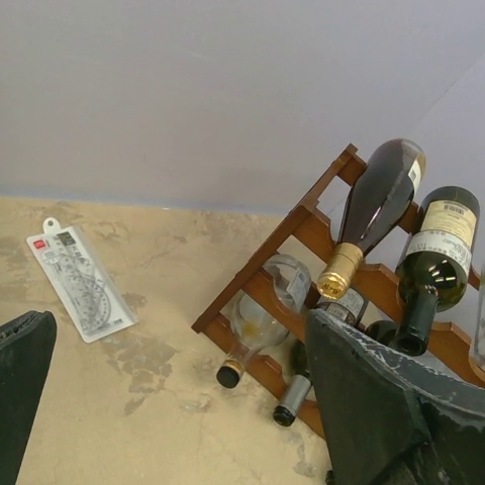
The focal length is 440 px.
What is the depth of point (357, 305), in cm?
69.2
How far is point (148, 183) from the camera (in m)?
0.707
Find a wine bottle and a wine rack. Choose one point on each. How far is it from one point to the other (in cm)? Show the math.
Wine bottle: at (382, 191), depth ~ 50.1 cm
Wine rack: at (305, 224), depth ~ 47.0 cm
Offset across the image ~ 10.5 cm
Depth offset = 50.1 - 47.0 = 3.1 cm
Total distance = sqrt(offset across the image**2 + depth offset**2) = sqrt(10.5**2 + 3.1**2) = 10.9 cm
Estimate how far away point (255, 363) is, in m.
0.611
